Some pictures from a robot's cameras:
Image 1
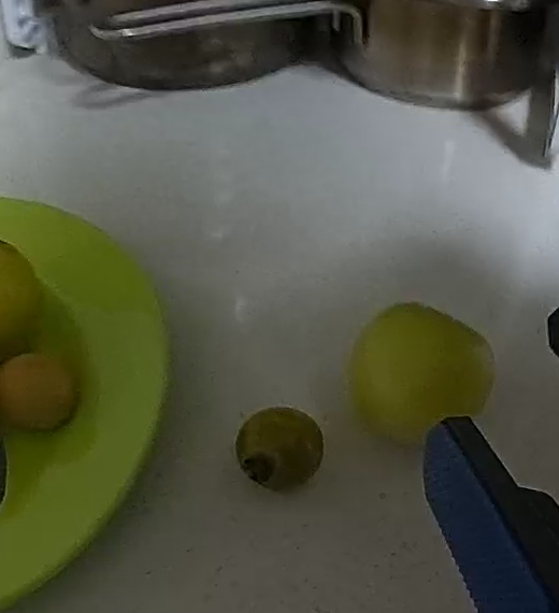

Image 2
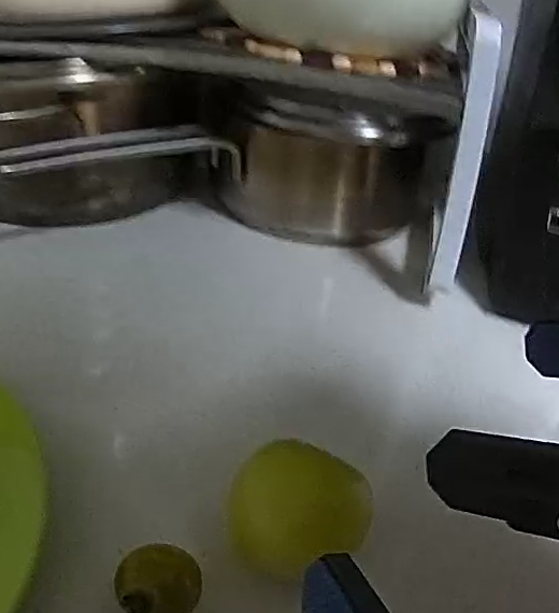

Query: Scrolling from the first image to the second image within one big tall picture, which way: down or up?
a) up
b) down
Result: a) up
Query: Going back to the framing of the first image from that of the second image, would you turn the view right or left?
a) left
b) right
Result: a) left
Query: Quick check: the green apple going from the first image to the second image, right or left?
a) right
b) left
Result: b) left
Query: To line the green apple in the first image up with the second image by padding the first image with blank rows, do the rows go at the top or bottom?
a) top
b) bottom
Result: a) top
